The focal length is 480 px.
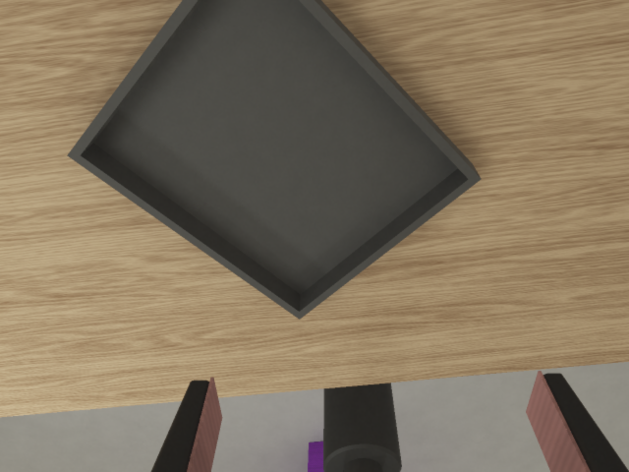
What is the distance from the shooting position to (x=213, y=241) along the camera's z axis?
384mm

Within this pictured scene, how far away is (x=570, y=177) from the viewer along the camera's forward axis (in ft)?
1.18

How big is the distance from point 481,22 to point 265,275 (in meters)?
0.25

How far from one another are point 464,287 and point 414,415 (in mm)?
1184

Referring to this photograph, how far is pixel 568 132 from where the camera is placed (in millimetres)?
341

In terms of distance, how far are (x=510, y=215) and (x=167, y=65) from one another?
0.911 ft

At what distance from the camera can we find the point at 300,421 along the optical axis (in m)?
1.51

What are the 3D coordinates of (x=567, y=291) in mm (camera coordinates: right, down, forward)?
(225, 49, 423)

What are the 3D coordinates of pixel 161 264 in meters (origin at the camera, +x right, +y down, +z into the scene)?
(-0.130, 0.024, 0.416)

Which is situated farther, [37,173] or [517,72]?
[37,173]

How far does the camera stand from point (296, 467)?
5.403ft

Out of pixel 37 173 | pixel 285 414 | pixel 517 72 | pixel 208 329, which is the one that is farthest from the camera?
pixel 285 414

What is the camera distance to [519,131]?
1.122 feet

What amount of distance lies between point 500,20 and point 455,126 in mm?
73

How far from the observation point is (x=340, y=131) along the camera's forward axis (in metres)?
0.34

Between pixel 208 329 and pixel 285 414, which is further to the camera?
pixel 285 414

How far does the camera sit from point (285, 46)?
1.024 feet
